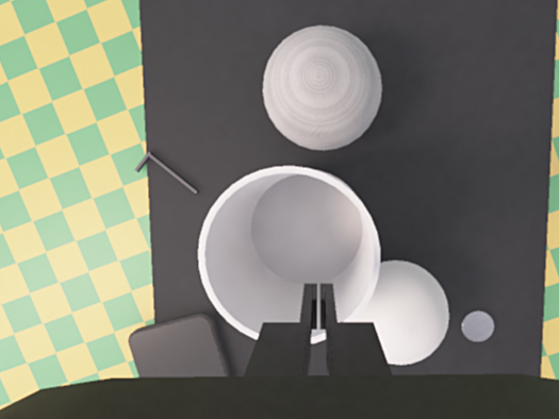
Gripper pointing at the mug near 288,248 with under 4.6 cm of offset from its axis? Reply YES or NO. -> YES.
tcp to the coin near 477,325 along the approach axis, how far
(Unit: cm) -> Roughly 11.5 cm.
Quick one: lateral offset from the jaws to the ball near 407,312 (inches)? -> For the ball near 407,312: 2.0 in to the right.
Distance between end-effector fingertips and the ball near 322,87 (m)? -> I'd put it at 0.111 m.
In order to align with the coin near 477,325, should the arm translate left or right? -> Confirmed: right.
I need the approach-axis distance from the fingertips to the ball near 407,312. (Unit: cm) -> Around 5.7 cm forward.
